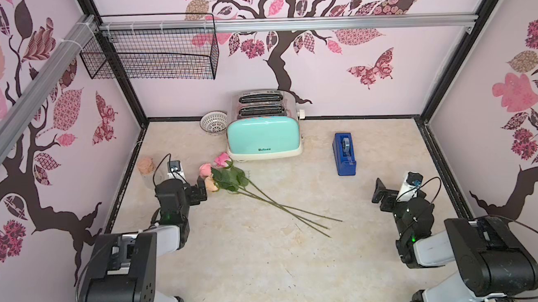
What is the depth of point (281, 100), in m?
1.037
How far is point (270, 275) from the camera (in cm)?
84.4
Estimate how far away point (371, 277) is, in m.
0.839
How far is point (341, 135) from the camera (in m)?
1.091
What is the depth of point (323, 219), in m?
0.951
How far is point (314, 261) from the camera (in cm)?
87.0
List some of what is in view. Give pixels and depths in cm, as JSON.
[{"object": "patterned ceramic bowl", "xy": [213, 122], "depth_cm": 119.3}, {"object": "glass jar with pink lid", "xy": [145, 163], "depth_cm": 95.2}]
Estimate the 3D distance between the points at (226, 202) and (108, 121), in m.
0.498
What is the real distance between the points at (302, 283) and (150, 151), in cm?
71.5
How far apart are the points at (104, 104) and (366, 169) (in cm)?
93.5
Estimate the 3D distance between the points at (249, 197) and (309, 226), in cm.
21.6
